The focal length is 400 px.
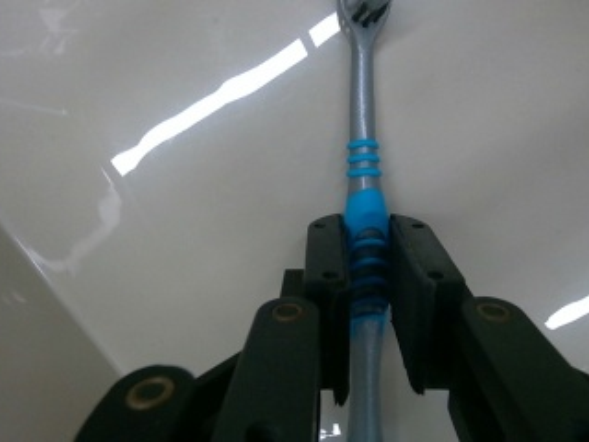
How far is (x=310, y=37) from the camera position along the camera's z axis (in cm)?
10.5

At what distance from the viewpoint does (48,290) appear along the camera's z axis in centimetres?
12.6

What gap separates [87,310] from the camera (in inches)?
4.97

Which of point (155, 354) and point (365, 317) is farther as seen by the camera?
point (155, 354)

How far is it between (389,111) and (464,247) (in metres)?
0.04

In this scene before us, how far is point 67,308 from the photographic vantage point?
0.13 meters

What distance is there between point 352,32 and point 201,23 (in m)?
0.04

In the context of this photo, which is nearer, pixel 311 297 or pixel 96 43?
pixel 311 297

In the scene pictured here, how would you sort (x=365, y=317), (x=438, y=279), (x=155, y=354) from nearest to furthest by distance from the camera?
(x=438, y=279) < (x=365, y=317) < (x=155, y=354)

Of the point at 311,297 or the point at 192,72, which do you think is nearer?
the point at 311,297

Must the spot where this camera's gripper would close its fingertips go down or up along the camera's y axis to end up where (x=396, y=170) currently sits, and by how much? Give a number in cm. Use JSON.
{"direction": "up", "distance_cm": 2.1}

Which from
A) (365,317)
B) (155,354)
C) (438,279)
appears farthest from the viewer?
(155,354)

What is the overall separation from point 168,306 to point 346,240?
0.06 m

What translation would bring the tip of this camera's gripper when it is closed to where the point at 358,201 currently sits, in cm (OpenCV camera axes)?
(-0.6, -1.2, -2.1)

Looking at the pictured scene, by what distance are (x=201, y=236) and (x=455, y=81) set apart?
82mm

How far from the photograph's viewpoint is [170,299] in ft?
0.40

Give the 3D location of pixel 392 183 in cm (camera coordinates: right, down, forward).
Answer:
(2.5, -0.9, 9.8)

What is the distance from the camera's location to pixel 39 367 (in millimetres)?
112

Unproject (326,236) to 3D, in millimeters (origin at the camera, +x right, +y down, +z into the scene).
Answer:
(7, 3, 89)

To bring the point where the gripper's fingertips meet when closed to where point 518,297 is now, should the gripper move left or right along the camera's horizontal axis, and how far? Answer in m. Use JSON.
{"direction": "right", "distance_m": 0.043}

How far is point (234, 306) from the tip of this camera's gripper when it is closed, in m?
0.04

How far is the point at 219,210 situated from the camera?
0.12 meters

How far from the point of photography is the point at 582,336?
0.350 ft

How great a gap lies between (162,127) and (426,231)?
0.250 feet

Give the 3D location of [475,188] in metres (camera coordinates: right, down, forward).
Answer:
(0.050, -0.009, 0.105)

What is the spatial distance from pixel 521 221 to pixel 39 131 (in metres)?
0.14

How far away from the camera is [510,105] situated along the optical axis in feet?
0.33
